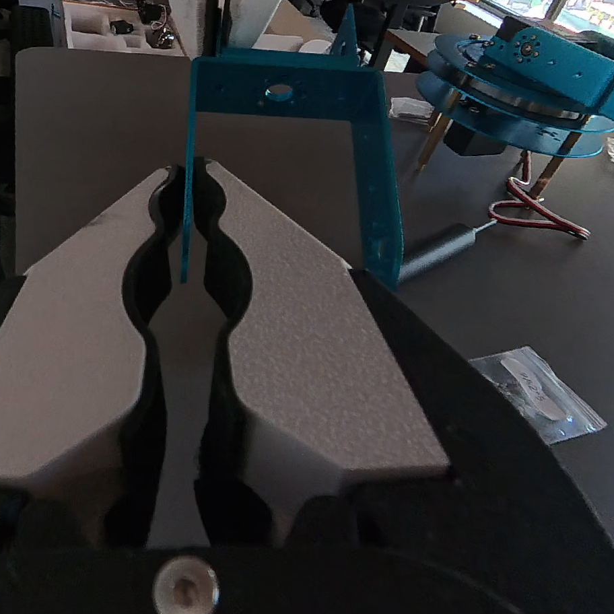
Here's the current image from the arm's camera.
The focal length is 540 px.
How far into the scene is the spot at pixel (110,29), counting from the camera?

118.1 cm

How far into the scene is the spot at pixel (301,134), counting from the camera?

37.6 cm

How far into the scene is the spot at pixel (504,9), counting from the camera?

446.4 cm

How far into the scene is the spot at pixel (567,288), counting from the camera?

33.4 cm

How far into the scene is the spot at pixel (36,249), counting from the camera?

22.3 cm

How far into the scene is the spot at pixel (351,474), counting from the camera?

7.1 cm

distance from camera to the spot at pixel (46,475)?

6.3 cm

